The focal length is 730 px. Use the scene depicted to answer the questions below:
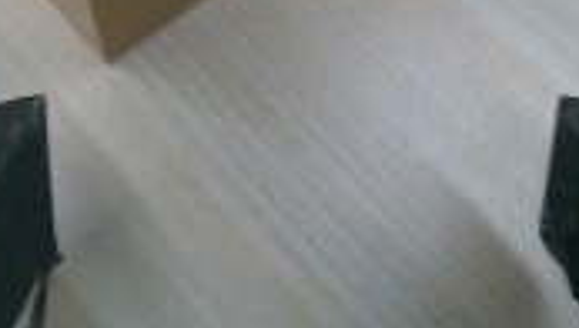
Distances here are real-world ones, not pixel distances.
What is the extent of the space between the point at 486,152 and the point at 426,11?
0.090ft

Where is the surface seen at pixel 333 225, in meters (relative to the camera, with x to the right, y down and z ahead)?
(0.006, 0.009, 0.113)

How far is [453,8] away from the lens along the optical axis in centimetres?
12.9

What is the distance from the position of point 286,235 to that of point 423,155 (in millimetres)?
26

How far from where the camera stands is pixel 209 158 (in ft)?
0.376

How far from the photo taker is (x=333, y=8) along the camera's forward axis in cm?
12.7

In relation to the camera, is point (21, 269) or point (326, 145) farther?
point (326, 145)

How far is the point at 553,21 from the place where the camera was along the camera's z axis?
0.130m

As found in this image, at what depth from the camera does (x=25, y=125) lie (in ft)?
0.264

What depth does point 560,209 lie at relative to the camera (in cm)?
9.4

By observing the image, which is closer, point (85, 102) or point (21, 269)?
point (21, 269)

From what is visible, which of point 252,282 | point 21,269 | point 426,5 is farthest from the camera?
point 426,5

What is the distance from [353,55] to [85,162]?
0.157 feet

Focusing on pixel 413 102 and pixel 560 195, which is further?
pixel 413 102

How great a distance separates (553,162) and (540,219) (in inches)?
0.82

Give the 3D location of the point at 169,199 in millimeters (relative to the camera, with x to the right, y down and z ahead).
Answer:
(-19, 5, 112)

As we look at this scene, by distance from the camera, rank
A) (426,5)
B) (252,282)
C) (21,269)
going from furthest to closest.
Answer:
(426,5), (252,282), (21,269)

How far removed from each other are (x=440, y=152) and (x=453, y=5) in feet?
0.095

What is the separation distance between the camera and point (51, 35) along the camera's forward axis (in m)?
0.120

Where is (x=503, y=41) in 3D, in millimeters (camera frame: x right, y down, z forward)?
(37, -21, 128)

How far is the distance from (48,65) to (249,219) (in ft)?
0.139

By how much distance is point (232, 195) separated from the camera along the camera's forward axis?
0.113 metres

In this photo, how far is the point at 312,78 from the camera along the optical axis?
0.122m
